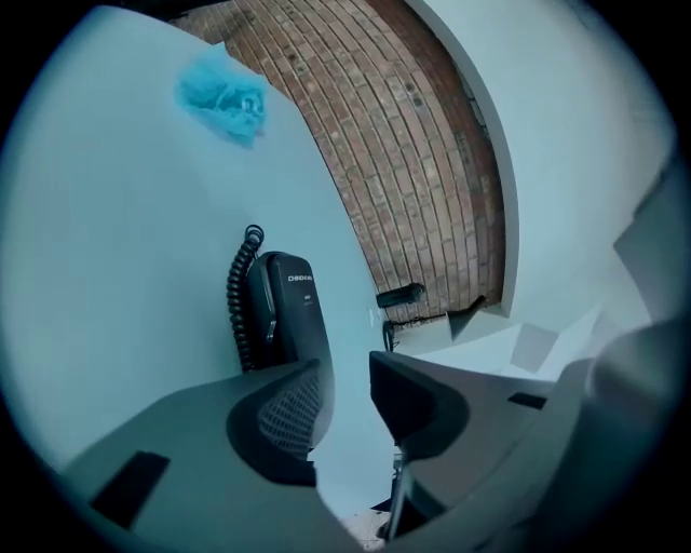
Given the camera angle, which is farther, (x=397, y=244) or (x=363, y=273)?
(x=397, y=244)

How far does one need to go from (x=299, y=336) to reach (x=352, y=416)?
249 millimetres

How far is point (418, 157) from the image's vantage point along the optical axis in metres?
0.513

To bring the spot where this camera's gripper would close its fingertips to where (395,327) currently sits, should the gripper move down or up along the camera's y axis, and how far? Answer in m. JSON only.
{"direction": "down", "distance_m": 0.262}

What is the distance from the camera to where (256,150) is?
7.93 inches

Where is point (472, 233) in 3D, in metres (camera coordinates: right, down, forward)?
(0.571, -0.183, 0.608)

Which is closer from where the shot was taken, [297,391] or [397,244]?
[297,391]

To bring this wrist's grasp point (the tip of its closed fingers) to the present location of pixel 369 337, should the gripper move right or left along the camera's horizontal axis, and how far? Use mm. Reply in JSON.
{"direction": "right", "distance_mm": 68}

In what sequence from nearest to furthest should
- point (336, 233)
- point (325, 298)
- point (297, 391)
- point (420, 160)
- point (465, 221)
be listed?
1. point (297, 391)
2. point (325, 298)
3. point (336, 233)
4. point (420, 160)
5. point (465, 221)

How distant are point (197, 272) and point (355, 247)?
554 mm

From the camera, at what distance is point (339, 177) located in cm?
59.7

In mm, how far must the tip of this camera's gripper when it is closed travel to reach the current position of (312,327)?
44

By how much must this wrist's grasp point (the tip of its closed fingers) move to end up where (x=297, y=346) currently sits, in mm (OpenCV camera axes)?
(-46, 4, 12)

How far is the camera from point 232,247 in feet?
0.461

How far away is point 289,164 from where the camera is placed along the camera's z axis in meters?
0.296

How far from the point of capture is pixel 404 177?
56.1cm

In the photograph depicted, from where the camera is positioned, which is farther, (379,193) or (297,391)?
(379,193)

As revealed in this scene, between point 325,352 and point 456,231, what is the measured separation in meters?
0.748

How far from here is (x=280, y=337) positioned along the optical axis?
0.115 metres

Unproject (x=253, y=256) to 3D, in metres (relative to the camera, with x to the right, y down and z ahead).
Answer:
(-0.089, -0.018, 0.147)

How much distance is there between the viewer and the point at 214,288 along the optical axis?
11.4cm

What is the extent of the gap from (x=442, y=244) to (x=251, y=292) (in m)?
0.757

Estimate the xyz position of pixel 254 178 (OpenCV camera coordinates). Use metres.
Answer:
(-0.124, -0.132, 0.188)

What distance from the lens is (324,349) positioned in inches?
5.14

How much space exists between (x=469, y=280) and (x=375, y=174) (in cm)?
67.9

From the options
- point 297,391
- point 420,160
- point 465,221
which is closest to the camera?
point 297,391

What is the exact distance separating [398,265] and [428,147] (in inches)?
20.14
